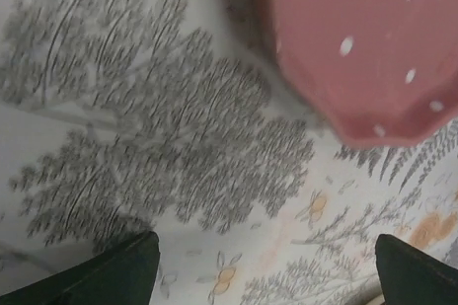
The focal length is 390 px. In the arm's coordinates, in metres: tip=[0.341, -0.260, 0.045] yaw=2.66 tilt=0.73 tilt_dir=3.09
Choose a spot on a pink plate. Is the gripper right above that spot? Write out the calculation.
Pink plate: at (390, 42)
Spot straight below the gripper: (225, 208)
Error right in the image ≈ 0.079 m
Error up in the image ≈ 0.060 m
Image right, in the arm's axes = (cos(yaw), sin(yaw)) = (cos(2.66), sin(2.66)) = (-0.886, 0.463)
Image up, in the arm's axes = (-sin(yaw), cos(yaw)) = (-0.463, -0.886)
Move = error right × image right + error up × image up = 0.079 × (-0.886, 0.463) + 0.060 × (-0.463, -0.886) = (-0.098, -0.017) m
New position = tip + move = (0.341, -0.260) + (-0.098, -0.017) = (0.243, -0.277) m
Length of the move = √((-0.098)² + (-0.017)²) = 0.099 m
Lined up (within 0.02 m)? 0.099 ≥ 0.02, so no
